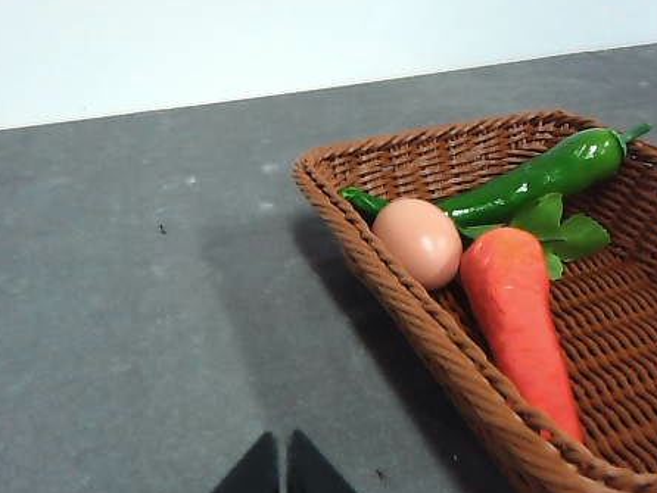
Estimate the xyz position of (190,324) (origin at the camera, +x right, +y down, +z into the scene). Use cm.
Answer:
(-7.7, 4.4, 36.7)

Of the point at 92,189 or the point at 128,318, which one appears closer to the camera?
the point at 128,318

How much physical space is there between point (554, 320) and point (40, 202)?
15.26 inches

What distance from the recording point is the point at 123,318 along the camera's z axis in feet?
1.224

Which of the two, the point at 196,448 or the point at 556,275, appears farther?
the point at 556,275

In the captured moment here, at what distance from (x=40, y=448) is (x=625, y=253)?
32.2cm

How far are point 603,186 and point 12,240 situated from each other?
38.9 cm

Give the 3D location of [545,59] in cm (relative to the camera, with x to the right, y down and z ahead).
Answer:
(24.6, -21.2, 80.0)

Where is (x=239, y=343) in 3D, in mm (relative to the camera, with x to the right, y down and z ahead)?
(-47, 52, 351)

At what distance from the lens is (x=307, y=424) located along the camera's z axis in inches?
11.68

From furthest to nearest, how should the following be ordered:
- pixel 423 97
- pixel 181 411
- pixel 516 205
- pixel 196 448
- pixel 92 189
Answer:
pixel 423 97
pixel 92 189
pixel 516 205
pixel 181 411
pixel 196 448

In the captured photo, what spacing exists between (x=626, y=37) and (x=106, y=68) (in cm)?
58.4

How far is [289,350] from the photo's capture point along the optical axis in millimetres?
343

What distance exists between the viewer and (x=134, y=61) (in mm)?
668

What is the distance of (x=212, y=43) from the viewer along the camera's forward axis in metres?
0.681

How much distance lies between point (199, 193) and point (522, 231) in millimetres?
273

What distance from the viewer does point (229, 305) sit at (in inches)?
15.05

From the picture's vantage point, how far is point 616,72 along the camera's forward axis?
741mm

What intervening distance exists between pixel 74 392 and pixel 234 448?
0.092 metres

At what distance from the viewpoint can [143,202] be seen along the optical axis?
50.8 cm

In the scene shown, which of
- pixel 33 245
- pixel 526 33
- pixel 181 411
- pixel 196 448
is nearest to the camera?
pixel 196 448

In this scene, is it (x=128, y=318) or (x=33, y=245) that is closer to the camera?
(x=128, y=318)

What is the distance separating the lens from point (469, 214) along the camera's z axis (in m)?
0.399
